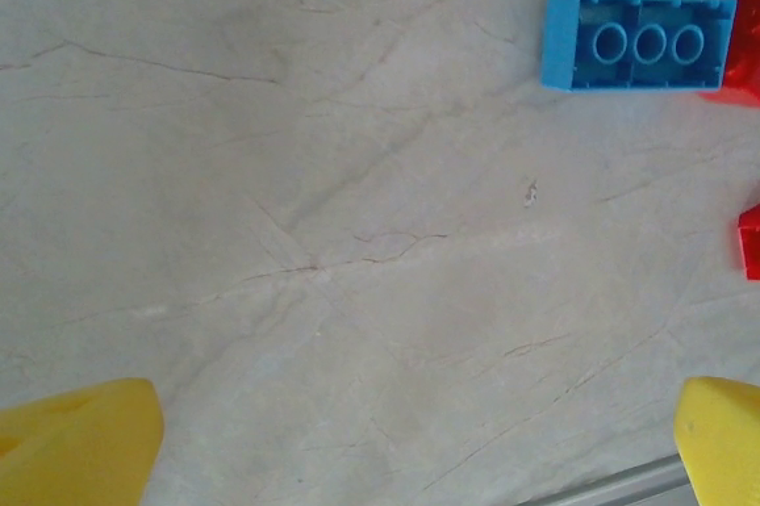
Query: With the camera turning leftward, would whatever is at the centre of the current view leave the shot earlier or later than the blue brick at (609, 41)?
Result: Later.
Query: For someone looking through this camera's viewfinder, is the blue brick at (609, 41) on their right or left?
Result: Right.
